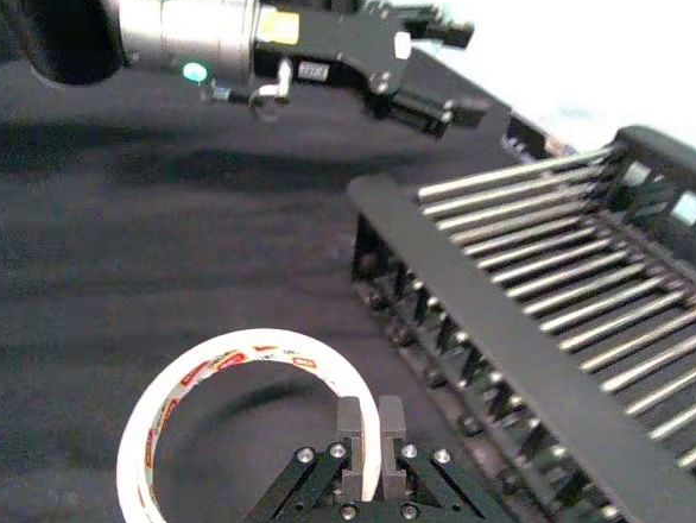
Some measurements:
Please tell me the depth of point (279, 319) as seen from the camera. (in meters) Around 0.298 meters.
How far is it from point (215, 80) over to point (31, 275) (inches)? ~7.1 inches
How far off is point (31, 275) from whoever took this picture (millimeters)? Maybe 315 millimeters.
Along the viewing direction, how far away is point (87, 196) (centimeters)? 39.1 centimeters from the camera.
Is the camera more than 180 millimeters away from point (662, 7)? Yes.
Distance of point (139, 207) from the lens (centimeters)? 38.4 centimeters.
